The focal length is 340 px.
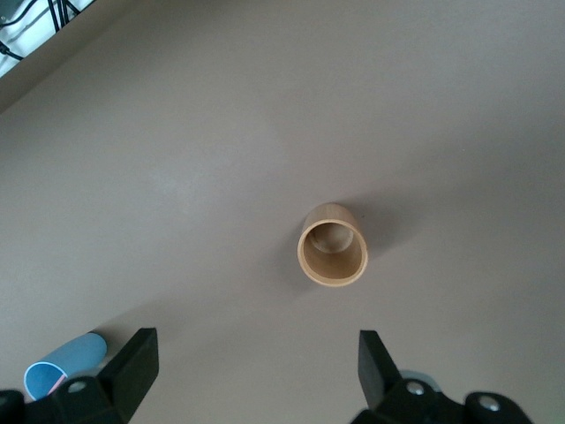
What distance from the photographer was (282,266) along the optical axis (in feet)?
1.78

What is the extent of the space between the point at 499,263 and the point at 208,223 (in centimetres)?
44.2

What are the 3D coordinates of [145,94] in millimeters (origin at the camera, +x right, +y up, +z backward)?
(-212, 180, -516)

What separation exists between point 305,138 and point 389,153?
123 mm

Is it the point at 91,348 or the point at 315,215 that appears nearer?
the point at 315,215

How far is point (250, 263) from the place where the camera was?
1.800 feet

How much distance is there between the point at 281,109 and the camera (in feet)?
1.62

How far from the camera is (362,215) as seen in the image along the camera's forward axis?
510 millimetres

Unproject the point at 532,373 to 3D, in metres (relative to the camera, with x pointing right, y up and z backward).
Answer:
(0.383, -0.247, -0.523)

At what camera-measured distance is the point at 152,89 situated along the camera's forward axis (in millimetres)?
513

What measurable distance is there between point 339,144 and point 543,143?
274 millimetres

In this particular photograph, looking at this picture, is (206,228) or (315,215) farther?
(206,228)

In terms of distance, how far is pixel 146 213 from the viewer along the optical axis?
55.5 cm

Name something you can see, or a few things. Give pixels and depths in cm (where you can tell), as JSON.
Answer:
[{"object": "wooden cup", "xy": [332, 245], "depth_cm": 51.8}, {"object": "blue cup", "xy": [62, 370]}]

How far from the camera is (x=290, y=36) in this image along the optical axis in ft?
1.55

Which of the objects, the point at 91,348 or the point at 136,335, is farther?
the point at 91,348

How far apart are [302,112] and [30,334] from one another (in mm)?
642

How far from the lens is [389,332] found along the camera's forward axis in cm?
54.1
